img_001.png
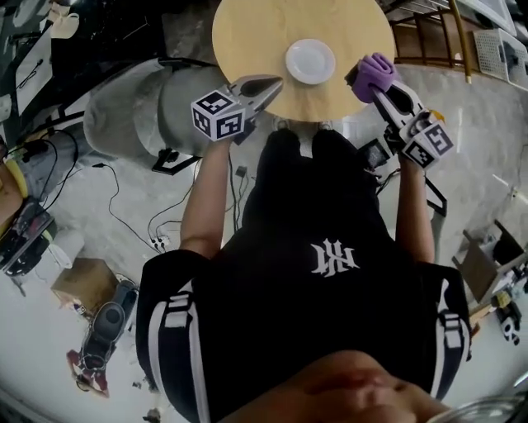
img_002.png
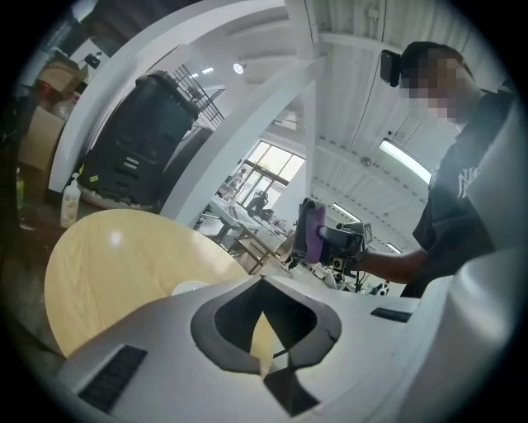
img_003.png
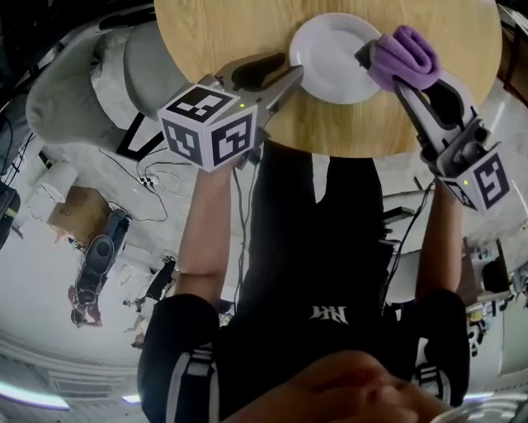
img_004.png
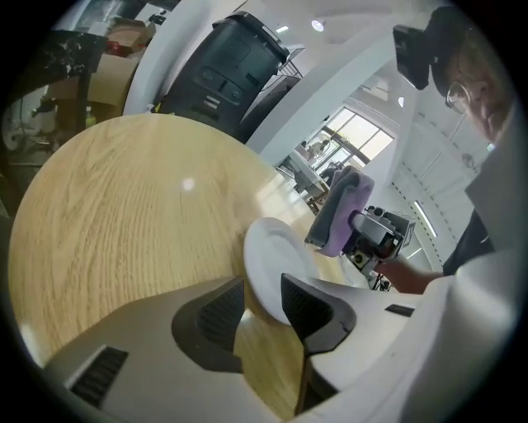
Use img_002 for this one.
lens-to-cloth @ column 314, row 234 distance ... 24 centimetres
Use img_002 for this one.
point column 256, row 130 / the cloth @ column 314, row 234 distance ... 93 centimetres
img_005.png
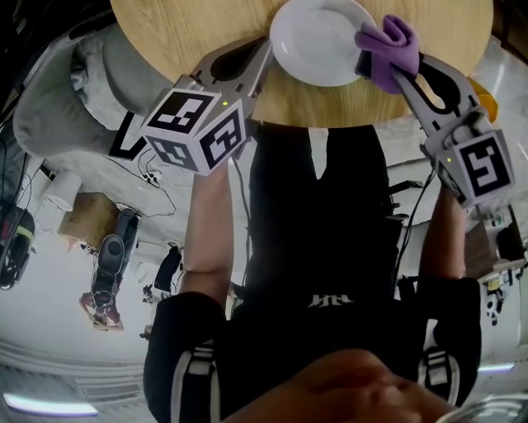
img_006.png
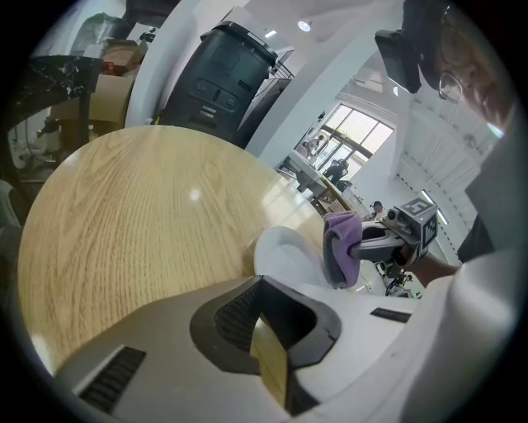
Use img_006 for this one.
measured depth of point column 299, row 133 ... 72 centimetres
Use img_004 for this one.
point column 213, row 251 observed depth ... 14 centimetres
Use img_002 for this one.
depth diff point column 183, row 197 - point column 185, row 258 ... 49 centimetres
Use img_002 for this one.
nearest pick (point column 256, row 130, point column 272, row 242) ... point column 256, row 130
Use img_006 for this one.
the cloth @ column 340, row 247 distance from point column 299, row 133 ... 81 centimetres
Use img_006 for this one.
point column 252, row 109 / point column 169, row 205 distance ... 132 centimetres
